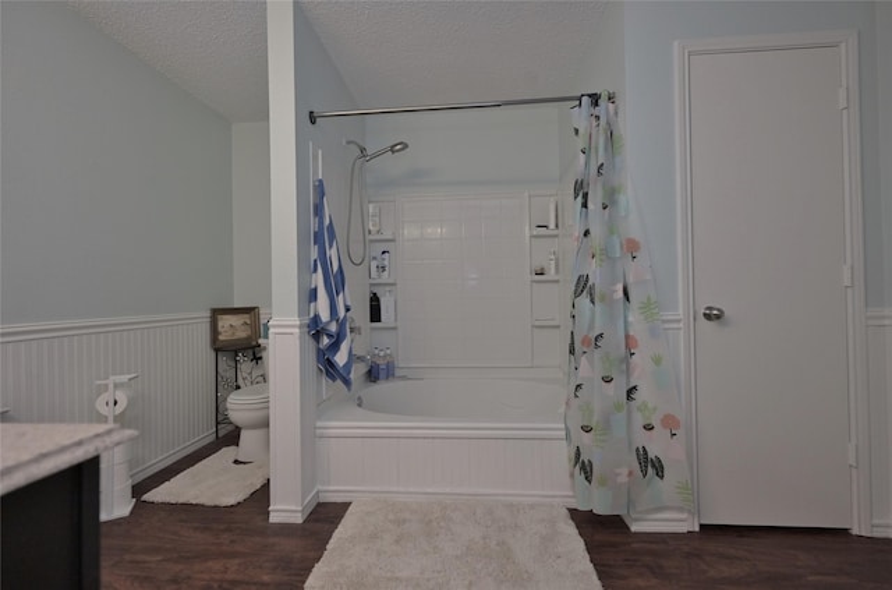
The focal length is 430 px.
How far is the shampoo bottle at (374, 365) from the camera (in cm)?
305.8
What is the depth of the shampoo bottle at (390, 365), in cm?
312.3
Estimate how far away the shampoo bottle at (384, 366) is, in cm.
306.8
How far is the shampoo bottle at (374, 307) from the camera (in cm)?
324.0
